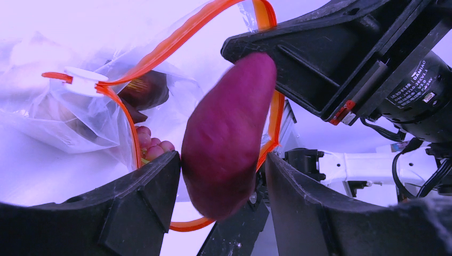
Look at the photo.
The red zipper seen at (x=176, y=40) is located 74 millimetres from the end effector's fingertips.
